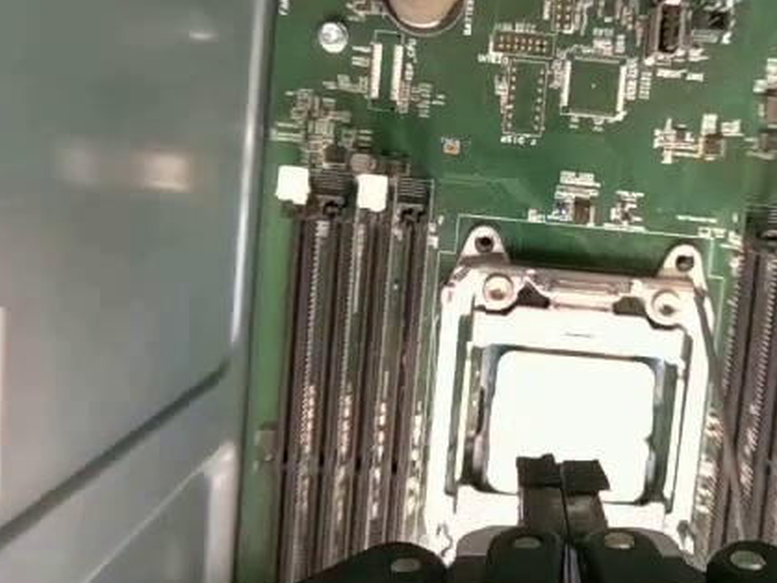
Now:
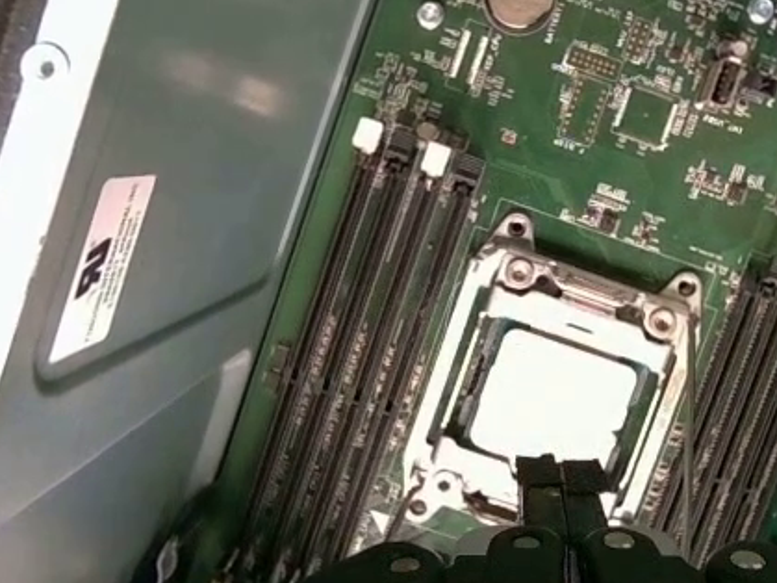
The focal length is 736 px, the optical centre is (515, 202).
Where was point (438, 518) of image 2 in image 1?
hidden
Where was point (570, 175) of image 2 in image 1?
[528, 171]
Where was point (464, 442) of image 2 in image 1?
[485, 487]
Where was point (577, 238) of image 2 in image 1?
[553, 238]
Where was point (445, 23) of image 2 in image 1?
[352, 41]
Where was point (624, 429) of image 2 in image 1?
[654, 433]
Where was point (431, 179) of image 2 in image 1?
[375, 214]
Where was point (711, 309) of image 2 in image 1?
[716, 278]
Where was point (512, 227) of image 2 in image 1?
[480, 243]
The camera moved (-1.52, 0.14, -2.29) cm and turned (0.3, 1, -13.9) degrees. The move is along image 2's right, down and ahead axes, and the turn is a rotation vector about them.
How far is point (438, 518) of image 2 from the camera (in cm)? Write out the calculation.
Match in image 1: hidden, so can't triangulate
Estimated depth ~ 23.2 cm
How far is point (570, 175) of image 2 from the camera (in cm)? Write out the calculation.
Match in image 1: (528, 171)
Lens distortion: small
Without the rotation = (528, 171) rotated by (-0.3, -1, 13.9) degrees = (522, 177)
Disparity in x = 522 - 570 = -48 px
Pixels from centre = 522 - 515 = 7 px
Depth = (focal length * move right - pixels from centre * move ahead) / disparity = (736 * (-1.52) - 7 * (-2.29)) / (-48) = (-1118.72 - (-16.03)) / (-48) = -1102.69 / (-48) = 23.0 cm
